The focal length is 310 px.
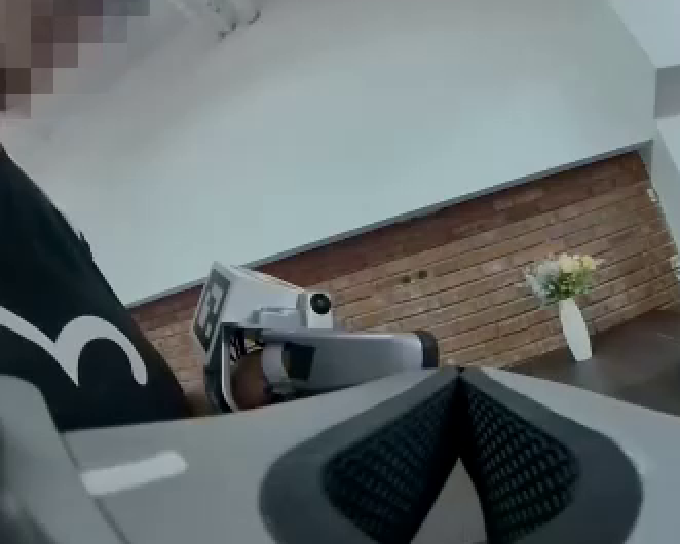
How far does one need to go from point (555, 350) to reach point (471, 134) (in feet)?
2.911

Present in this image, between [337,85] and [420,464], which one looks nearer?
[420,464]

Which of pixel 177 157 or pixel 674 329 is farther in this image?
pixel 177 157

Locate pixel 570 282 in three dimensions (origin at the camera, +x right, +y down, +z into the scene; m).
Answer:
(0.670, 0.053, 0.757)

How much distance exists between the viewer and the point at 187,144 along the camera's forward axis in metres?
1.551

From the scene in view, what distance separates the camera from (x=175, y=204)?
1547 millimetres

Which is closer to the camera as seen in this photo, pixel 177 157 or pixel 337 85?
pixel 337 85

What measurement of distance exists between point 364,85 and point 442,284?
2.923 ft

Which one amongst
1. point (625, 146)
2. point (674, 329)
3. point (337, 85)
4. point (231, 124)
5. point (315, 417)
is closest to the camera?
point (315, 417)

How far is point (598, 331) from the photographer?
35.25 inches

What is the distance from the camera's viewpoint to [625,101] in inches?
28.78

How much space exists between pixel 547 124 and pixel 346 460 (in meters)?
1.238

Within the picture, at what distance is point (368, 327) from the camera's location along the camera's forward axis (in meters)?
1.265

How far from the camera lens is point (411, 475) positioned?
8.6cm

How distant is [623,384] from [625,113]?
101.7 centimetres

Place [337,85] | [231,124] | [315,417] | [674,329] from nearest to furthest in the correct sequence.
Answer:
[315,417] < [674,329] < [337,85] < [231,124]

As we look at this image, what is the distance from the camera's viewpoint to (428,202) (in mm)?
1057

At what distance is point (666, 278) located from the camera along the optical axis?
77.2 cm

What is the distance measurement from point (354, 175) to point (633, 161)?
3.860ft

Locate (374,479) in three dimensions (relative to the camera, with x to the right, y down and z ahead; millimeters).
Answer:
(5, 53, 75)

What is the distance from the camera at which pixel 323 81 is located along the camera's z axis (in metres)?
1.264

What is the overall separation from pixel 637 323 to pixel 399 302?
3.002 feet

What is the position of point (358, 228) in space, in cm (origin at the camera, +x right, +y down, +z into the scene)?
(6.4, -15.8, 116.5)
